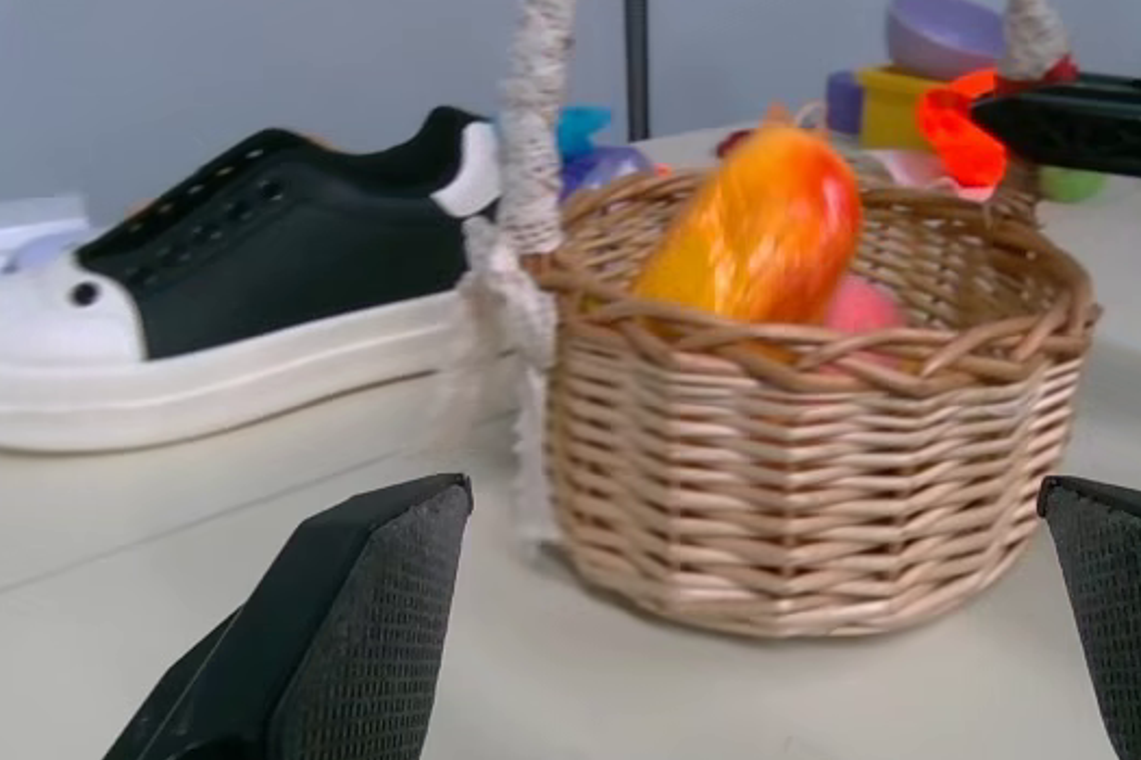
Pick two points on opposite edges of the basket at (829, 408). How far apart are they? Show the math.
Physical span ≈ 14.7 cm
Edges: (547, 397), (1070, 418)
Apparent span = √((1070 - 547)² + (418 - 397)²) = 523 px
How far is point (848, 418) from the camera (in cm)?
20.6
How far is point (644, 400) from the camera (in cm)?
21.6
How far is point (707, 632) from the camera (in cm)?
26.9
